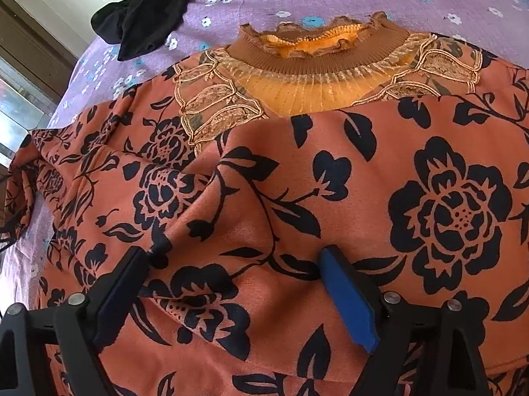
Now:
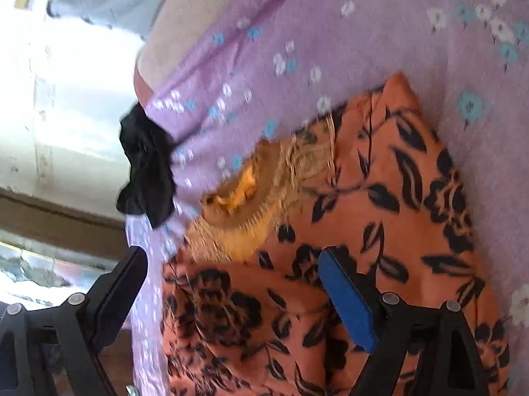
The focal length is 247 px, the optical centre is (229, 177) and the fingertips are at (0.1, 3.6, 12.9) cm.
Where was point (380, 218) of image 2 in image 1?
out of view
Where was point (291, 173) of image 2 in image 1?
[418, 60]
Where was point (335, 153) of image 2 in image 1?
[478, 81]
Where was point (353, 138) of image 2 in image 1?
[507, 82]
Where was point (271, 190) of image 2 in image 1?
[383, 60]
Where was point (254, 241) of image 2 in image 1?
[329, 99]
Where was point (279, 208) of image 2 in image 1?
[392, 82]
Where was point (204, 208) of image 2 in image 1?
[240, 38]
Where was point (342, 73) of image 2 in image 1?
[484, 38]
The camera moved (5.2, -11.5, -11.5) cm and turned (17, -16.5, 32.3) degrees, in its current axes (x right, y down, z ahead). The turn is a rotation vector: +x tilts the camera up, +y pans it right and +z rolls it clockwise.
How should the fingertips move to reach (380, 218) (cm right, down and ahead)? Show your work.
Same point in image 1: out of view, so can't triangulate
Depth by eye: about 13.2 cm
Right of the camera: about 9.4 cm
Down from the camera: about 2.6 cm
Offset = (right, down, depth) - fingertips = (9.4, 2.6, 13.2) - (0.1, 3.6, 12.9) = (9.3, -1.0, 0.3) cm
Would the fingertips close on that exact spot? no
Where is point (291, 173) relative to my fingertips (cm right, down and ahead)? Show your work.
Same point in image 1: (418, 60)
Lens distortion: too large to triangulate
Depth by eye: about 22.3 cm
Right of the camera = (x - centre x) * depth / focal length = (291 - 229) * 22.3 / 247 = 5.6 cm
Down from the camera = (y - centre y) * depth / focal length = (173 - 177) * 22.3 / 247 = -0.4 cm
Offset = (right, down, depth) - fingertips = (5.6, -0.4, 22.3) - (0.1, 3.6, 12.9) = (5.5, -4.0, 9.4) cm
Would the fingertips close on that exact spot? no
